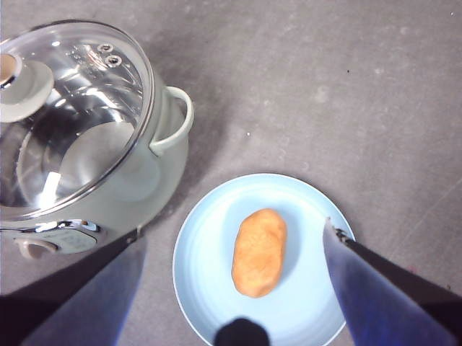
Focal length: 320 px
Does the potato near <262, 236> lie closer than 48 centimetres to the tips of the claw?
Yes
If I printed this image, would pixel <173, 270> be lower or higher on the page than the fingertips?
Lower
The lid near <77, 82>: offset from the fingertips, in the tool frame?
Left 20.0 centimetres, then up 2.8 centimetres, then forward 31.2 centimetres
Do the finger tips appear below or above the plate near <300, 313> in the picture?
Above
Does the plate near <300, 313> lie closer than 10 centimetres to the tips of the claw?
Yes
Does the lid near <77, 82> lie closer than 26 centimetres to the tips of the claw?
No
